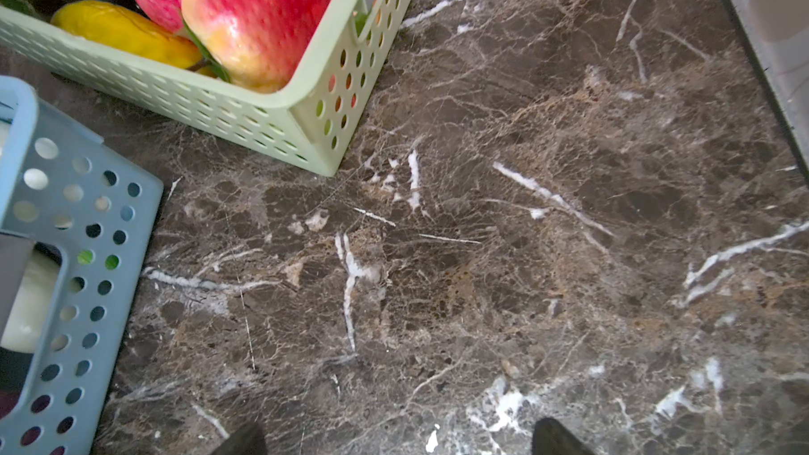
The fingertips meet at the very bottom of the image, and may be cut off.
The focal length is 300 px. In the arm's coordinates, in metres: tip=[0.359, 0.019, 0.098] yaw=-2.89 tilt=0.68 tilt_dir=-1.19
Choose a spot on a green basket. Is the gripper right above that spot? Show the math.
Green basket: pixel (297, 125)
Going straight down, the gripper lands at: (411, 387)
Offset right in the image ≈ -0.049 m
Offset up in the image ≈ 0.119 m
Image right, in the arm's axes = (cos(yaw), sin(yaw)) = (cos(-2.89), sin(-2.89)) = (-0.969, -0.249)
Image up, in the arm's axes = (-sin(yaw), cos(yaw)) = (0.249, -0.969)
Move = offset right × image right + offset up × image up = -0.049 × (-0.969, -0.249) + 0.119 × (0.249, -0.969) = (0.077, -0.103) m
Target = tip + move = (0.359, 0.019) + (0.077, -0.103) = (0.436, -0.084) m
Distance to move = √(0.077² + (-0.103)²) = 0.129 m
Lined up (within 0.02 m)? 0.129 ≥ 0.02, so no
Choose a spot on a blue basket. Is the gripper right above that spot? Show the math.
Blue basket: pixel (100, 192)
Going straight down, the gripper lands at: (411, 387)
Offset right in the image ≈ -0.173 m
Offset up in the image ≈ 0.103 m
Image right, in the arm's axes = (cos(yaw), sin(yaw)) = (cos(-2.89), sin(-2.89)) = (-0.969, -0.249)
Image up, in the arm's axes = (-sin(yaw), cos(yaw)) = (0.249, -0.969)
Move = offset right × image right + offset up × image up = -0.173 × (-0.969, -0.249) + 0.103 × (0.249, -0.969) = (0.193, -0.057) m
Target = tip + move = (0.359, 0.019) + (0.193, -0.057) = (0.552, -0.038) m
Distance to move = √(0.193² + (-0.057)²) = 0.201 m
Lined up (within 0.02 m)? 0.201 ≥ 0.02, so no
